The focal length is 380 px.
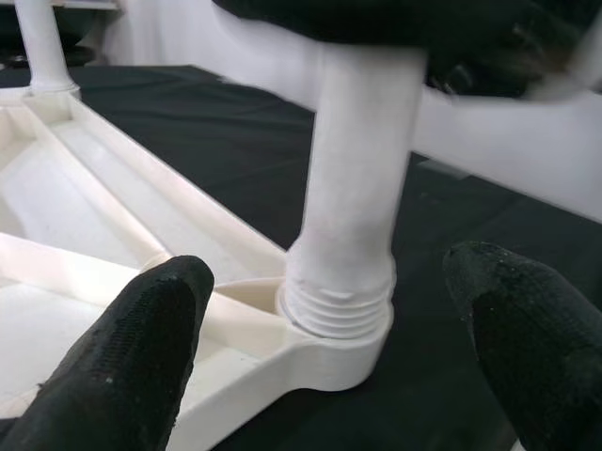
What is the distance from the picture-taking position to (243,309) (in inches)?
6.76

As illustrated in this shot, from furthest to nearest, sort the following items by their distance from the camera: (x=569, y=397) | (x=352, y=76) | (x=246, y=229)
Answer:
(x=246, y=229)
(x=352, y=76)
(x=569, y=397)

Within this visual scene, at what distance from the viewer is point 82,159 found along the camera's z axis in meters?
0.33

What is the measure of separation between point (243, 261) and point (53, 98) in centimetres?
33.5

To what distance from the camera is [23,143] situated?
353mm

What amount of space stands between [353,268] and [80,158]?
291 mm

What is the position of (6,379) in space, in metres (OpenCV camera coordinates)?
(-0.125, 0.063, 0.158)

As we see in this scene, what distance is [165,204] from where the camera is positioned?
28.5 cm

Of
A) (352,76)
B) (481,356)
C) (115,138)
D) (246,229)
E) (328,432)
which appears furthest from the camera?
(115,138)

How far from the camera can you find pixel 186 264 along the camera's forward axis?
0.09 metres

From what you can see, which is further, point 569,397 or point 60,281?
point 60,281

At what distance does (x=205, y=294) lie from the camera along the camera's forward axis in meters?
0.09

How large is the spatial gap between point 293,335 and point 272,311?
0.083 feet

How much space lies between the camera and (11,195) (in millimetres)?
274

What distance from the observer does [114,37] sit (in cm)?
94.8

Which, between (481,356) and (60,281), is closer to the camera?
(481,356)

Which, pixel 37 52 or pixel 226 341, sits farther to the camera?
pixel 37 52

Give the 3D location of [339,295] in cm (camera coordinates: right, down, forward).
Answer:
(1.4, 2.9, 16.0)

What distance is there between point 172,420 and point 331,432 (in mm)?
117

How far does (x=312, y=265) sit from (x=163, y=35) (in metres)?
0.85

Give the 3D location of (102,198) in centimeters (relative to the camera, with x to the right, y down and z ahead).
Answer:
(-14.5, -2.1, 27.0)

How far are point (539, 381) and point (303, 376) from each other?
0.12 m

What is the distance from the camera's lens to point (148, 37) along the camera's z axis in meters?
0.86
